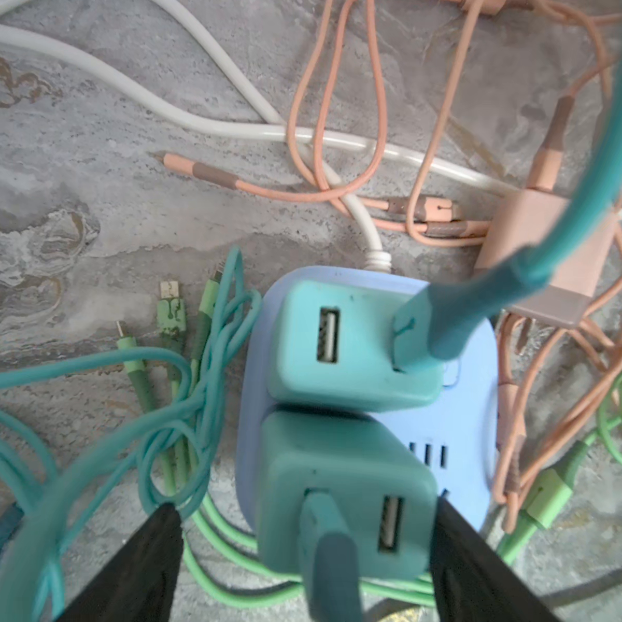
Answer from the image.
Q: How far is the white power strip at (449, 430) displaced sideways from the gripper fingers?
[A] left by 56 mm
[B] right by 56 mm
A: [B] right by 56 mm
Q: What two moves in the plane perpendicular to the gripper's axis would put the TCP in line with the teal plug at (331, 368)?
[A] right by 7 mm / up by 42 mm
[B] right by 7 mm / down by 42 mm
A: [A] right by 7 mm / up by 42 mm
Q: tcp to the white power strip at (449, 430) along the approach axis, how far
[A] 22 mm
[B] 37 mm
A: [B] 37 mm
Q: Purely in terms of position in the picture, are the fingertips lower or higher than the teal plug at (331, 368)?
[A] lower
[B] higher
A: [A] lower
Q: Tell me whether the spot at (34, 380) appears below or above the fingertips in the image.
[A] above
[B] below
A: [A] above
